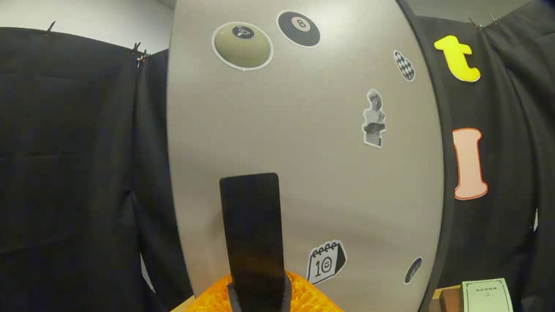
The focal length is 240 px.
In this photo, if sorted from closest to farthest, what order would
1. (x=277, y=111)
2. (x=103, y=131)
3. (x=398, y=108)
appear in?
(x=277, y=111) → (x=398, y=108) → (x=103, y=131)

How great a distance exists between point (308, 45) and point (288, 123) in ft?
0.25

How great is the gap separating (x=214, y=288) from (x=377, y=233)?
15.2 cm

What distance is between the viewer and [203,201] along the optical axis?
0.12 m

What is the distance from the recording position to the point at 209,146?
0.405 feet

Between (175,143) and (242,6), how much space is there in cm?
12.1

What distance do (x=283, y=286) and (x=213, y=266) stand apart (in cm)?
4.1

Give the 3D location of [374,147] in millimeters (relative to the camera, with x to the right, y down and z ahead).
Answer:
(84, -9, 190)

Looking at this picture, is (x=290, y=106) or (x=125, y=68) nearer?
(x=290, y=106)

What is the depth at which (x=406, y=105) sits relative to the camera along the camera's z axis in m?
0.21

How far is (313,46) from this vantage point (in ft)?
0.53

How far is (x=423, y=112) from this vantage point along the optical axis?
230 mm

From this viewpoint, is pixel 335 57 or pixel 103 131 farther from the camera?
pixel 103 131

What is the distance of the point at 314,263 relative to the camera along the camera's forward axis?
0.492 feet

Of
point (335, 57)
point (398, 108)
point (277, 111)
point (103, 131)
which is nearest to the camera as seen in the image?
point (277, 111)

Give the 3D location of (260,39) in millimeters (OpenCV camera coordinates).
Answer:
(-10, -89, 139)

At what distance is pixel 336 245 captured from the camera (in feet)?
0.53

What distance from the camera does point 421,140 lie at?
0.22 m

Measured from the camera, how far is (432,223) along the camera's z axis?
0.771 ft

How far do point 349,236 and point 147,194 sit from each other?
1.336 feet

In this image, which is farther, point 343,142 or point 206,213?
point 343,142

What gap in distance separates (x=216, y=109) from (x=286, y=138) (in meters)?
0.05

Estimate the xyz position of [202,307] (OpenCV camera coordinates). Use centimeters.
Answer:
(-3.5, 8.1, 8.4)
